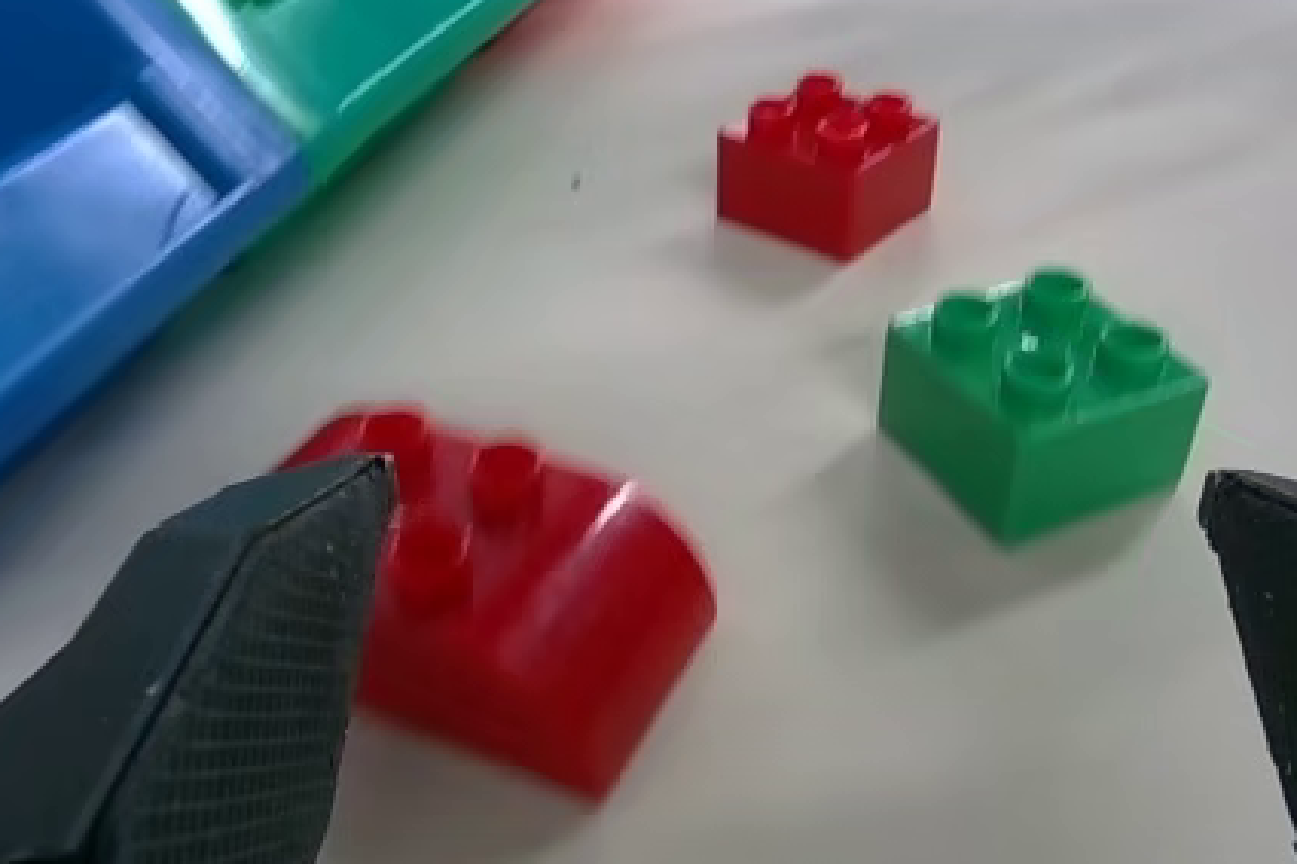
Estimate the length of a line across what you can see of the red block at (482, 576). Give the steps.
Physical size ~ 3.3 cm
Opposite edges: (421, 727), (536, 448)
Size in the image = sqrt((536 - 421)**2 + (727 - 448)**2) = 302 px
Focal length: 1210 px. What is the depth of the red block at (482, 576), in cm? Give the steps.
Distance from the camera = focal length * physical size / size in the image = 1210 * 3.3 / 302 = 13.2 cm
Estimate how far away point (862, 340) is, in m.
0.204
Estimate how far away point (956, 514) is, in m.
0.167
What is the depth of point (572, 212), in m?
0.243
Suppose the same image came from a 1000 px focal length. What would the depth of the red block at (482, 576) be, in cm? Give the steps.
Distance from the camera = focal length * physical size / size in the image = 1000 * 3.3 / 302 = 10.9 cm
